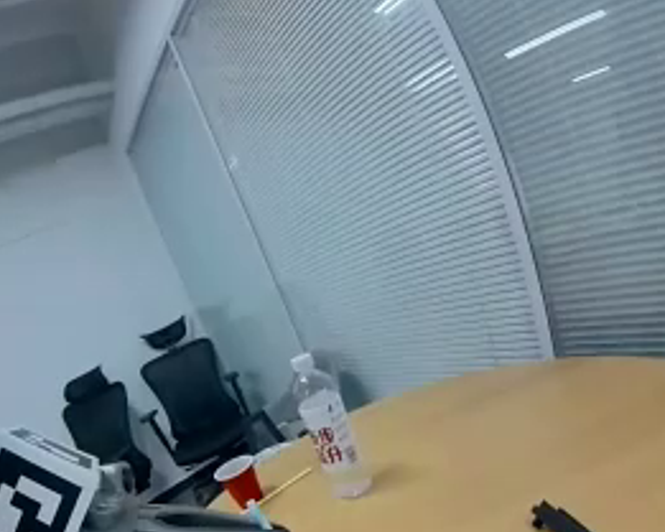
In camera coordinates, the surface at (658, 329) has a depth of 68.0 cm.
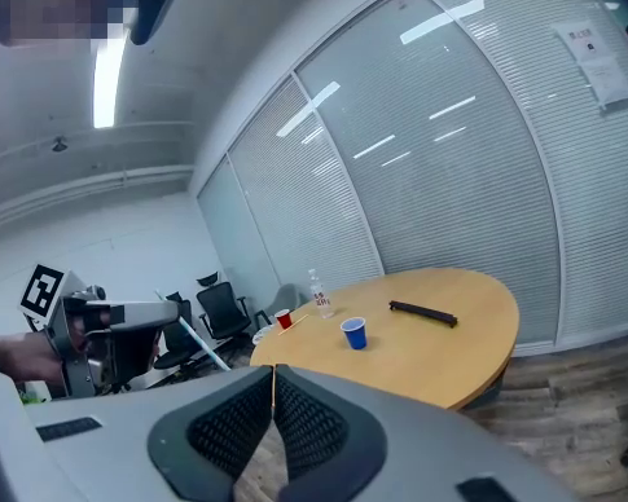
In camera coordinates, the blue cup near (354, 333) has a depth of 52.6 cm.
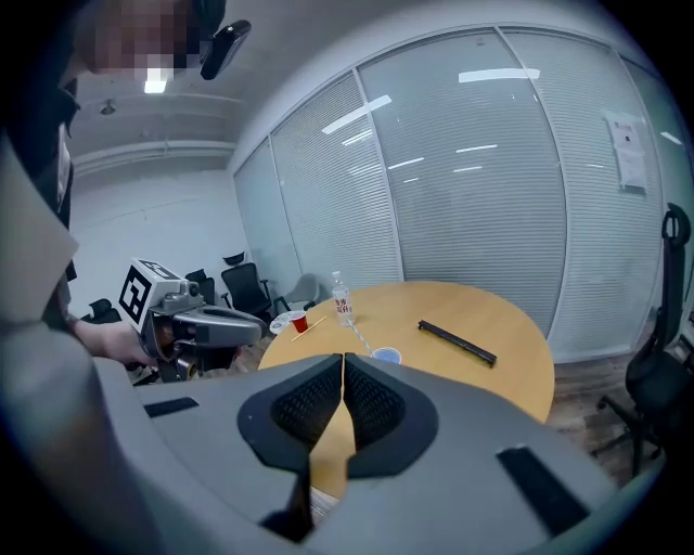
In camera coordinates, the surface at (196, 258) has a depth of 182.0 cm.
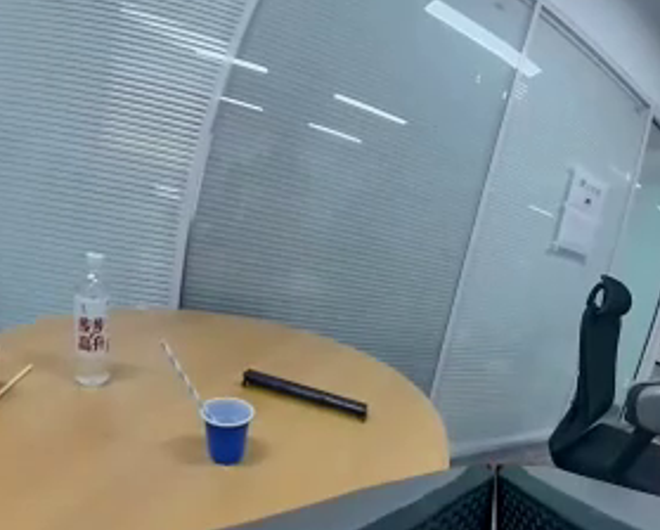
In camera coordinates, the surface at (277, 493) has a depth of 45.8 cm.
